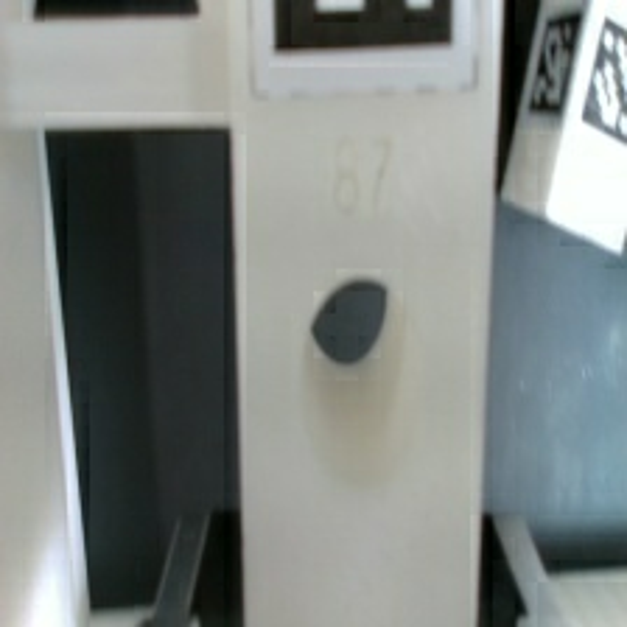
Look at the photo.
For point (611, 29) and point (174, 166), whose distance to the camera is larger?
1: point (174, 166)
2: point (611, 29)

1

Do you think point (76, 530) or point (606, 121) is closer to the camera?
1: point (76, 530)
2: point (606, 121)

2

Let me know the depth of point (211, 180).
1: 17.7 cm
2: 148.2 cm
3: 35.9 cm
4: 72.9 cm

1

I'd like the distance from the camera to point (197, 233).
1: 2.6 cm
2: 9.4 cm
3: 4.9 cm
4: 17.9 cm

4

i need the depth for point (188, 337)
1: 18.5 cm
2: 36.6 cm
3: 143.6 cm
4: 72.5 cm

1

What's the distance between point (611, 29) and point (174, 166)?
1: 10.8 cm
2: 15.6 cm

2

